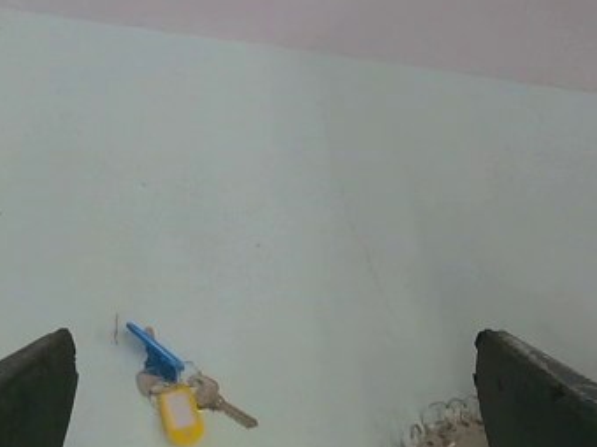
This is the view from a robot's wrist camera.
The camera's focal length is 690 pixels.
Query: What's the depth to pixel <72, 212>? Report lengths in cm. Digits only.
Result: 53.7
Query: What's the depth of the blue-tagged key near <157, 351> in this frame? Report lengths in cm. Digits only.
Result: 45.2
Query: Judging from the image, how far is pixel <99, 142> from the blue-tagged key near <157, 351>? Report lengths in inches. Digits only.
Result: 9.0
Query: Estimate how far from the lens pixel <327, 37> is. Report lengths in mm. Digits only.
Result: 758
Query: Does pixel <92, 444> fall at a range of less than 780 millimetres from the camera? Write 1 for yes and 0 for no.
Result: 1
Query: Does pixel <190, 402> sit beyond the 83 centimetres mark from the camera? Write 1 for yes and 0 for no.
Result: 0
